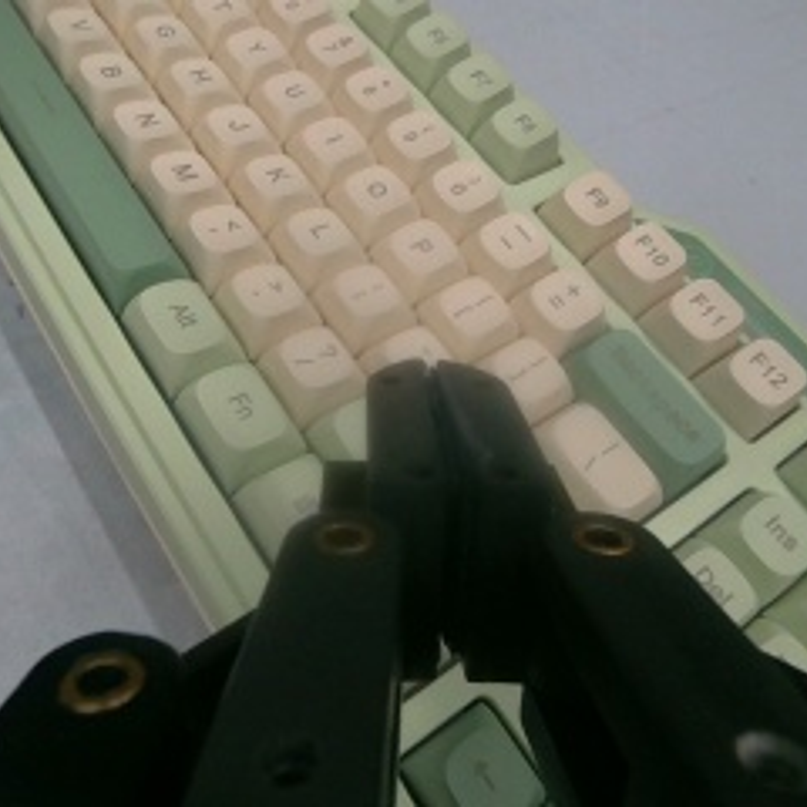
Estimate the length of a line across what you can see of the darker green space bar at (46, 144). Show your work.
True size ≈ 1.7 cm
Edges: (24, 159), (87, 119)
Size in the image = √((87 - 24)² + (159 - 119)²) = 75 px
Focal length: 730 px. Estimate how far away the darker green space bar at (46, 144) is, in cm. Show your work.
Depth = focal length × true size / size in the image = 730 × 1.7 / 75 = 16.5 cm
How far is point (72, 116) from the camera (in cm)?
17.0
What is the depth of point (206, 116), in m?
0.176
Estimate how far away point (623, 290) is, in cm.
17.1
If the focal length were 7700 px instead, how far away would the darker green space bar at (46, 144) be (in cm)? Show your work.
Depth = focal length × true size / size in the image = 7700 × 1.7 / 75 = 174.5 cm
